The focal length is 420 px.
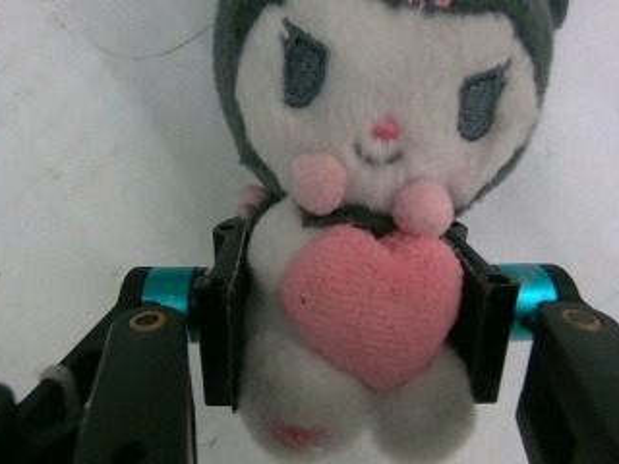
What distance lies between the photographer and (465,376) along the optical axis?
8.1cm

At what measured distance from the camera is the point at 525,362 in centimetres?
9.8

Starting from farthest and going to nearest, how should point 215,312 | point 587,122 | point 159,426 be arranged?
point 587,122, point 215,312, point 159,426

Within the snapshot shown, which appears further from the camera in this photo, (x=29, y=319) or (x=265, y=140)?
(x=29, y=319)

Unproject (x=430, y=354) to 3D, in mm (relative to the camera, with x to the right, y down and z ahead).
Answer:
(22, 23, 78)

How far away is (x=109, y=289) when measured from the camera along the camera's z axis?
0.123 metres

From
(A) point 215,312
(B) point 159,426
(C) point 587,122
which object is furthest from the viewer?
(C) point 587,122

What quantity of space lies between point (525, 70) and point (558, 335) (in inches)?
1.69

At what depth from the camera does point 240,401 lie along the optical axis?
0.083 m

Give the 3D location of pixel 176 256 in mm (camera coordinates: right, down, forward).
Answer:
(-39, 7, 122)

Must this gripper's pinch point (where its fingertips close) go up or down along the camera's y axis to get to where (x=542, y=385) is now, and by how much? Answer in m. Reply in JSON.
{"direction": "down", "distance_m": 0.020}

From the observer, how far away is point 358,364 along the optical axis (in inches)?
2.92

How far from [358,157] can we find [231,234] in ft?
0.109

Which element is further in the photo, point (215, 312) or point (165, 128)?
point (165, 128)

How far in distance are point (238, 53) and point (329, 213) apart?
0.105 ft

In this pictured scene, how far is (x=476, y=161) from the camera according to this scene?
0.075m

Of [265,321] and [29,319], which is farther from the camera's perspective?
[29,319]

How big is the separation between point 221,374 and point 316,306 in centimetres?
2.3

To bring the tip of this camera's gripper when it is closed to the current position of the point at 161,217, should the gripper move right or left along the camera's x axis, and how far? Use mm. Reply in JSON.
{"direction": "left", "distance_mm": 48}

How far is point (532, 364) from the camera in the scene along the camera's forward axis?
0.075 metres

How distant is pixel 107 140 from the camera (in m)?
0.124

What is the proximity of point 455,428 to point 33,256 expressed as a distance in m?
0.123

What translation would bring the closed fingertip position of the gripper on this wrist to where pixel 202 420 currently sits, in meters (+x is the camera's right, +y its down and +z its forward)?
(-0.035, 0.048, 0.006)

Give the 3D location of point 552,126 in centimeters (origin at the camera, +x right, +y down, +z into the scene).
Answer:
(6.8, -3.0, 12.0)

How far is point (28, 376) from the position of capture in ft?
0.402

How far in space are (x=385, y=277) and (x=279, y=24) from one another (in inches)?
1.76

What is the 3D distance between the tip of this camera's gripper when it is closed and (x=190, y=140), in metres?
0.053
